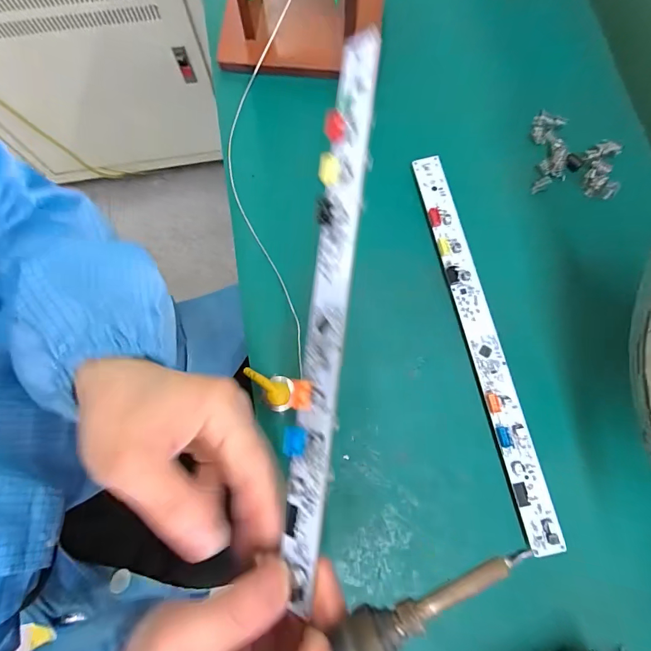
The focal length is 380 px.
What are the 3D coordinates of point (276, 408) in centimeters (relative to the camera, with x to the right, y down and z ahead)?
(-3.5, 5.9, 27.2)

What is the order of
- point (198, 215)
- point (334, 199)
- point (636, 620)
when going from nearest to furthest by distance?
point (334, 199) → point (636, 620) → point (198, 215)

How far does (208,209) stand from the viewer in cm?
111.2

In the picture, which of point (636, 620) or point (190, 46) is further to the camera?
point (190, 46)

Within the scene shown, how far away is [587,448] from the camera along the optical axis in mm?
276

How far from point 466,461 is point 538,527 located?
0.185 ft

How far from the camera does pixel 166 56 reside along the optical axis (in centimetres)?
75.2

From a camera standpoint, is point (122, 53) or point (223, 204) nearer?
point (122, 53)

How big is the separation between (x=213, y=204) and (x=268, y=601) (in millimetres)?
1100

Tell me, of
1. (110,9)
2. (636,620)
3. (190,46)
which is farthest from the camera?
(190,46)

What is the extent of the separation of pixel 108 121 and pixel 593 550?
1.10 metres

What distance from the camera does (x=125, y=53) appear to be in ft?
2.43

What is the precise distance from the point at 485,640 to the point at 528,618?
32 millimetres

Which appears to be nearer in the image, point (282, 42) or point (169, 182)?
point (282, 42)

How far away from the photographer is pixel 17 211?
0.27m

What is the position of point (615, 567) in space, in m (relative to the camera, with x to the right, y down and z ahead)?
(0.196, 0.163, 0.257)

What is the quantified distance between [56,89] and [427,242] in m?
0.90

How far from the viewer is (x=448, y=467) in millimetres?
263

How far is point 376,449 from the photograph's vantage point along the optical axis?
269 mm

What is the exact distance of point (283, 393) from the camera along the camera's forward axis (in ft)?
0.88

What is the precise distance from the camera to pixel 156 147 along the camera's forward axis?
3.159 feet

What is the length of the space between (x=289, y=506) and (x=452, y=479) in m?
0.13

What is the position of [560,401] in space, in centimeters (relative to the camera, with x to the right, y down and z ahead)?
(17.9, 5.8, 29.1)
